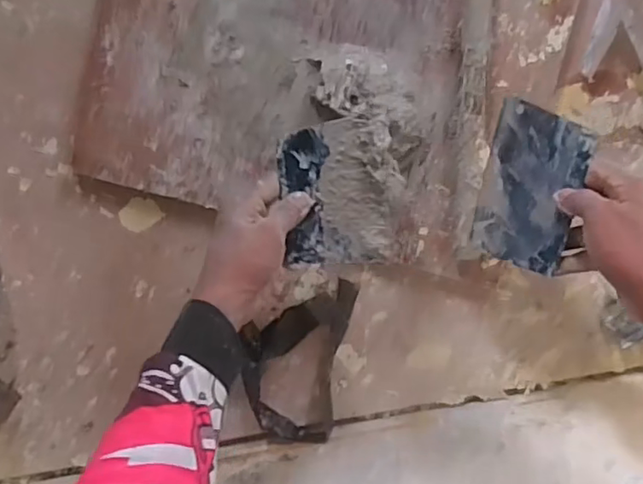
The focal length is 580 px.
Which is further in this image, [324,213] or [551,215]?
[324,213]

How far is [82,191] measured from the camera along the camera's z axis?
662mm

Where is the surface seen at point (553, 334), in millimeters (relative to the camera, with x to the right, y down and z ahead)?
(258, 102, 627)

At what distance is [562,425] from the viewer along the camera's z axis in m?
0.568

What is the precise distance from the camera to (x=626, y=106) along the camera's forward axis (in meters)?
0.588

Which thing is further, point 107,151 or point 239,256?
point 107,151

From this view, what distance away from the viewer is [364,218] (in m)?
0.540

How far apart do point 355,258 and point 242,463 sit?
27.7 cm

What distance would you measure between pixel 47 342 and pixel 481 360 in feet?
1.632

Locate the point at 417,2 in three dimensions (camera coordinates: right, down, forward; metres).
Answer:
(0.100, -0.246, 0.584)

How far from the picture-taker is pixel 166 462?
0.372m

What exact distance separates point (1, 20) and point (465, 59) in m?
0.513

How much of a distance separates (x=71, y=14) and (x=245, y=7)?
20.3cm

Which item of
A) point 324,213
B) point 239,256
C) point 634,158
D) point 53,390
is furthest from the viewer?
point 53,390

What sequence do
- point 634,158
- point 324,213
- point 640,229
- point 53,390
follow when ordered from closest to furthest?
point 640,229
point 324,213
point 634,158
point 53,390

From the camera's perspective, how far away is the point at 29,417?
0.707m

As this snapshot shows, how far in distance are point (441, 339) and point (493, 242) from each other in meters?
0.161

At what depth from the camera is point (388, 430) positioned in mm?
638

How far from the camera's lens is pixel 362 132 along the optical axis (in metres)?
0.507

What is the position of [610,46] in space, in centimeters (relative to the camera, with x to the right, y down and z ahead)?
(29.9, -20.1, 57.4)

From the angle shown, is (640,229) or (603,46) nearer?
(640,229)

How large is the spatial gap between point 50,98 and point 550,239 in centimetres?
55.2

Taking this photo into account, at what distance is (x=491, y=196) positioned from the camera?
0.526 m
